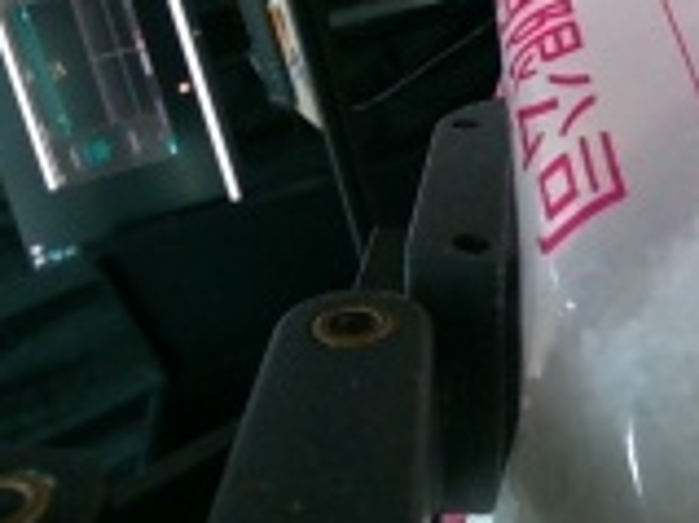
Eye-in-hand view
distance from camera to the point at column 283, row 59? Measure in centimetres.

The point at column 283, row 59 sits about 159.8 centimetres away.

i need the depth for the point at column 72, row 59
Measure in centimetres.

That's 184.3 centimetres.

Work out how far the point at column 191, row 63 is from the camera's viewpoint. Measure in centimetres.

Approximately 184.3 centimetres.

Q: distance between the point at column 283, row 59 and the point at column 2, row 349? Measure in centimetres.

122.4 centimetres

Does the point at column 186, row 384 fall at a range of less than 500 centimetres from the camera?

yes

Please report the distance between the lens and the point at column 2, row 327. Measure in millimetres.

I'd say 2452 millimetres.

